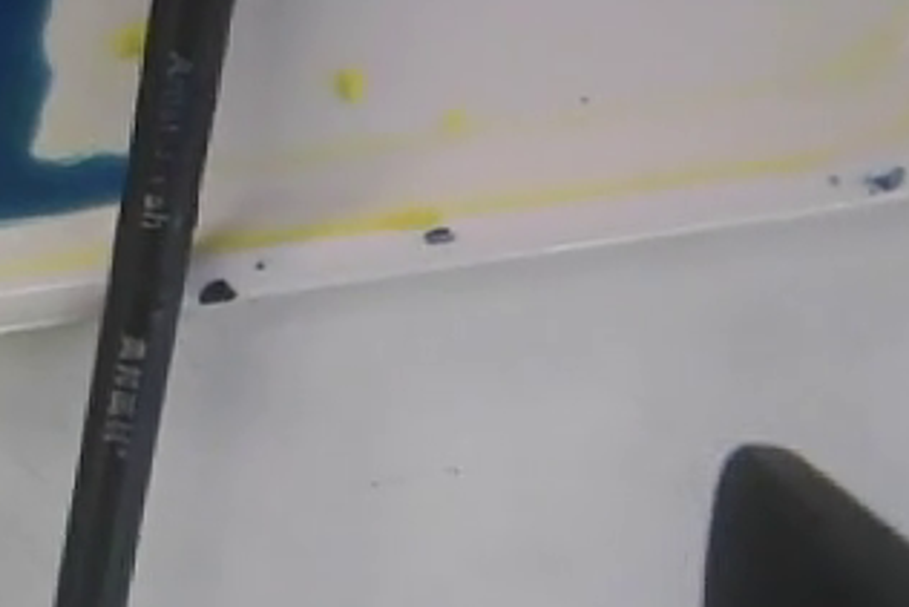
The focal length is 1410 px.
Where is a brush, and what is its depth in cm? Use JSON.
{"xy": [128, 335], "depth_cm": 21.5}
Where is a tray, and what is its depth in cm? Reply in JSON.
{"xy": [545, 176], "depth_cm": 22.8}
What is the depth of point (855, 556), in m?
0.101
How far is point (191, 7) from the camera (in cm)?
22.5
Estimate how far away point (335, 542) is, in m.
0.225
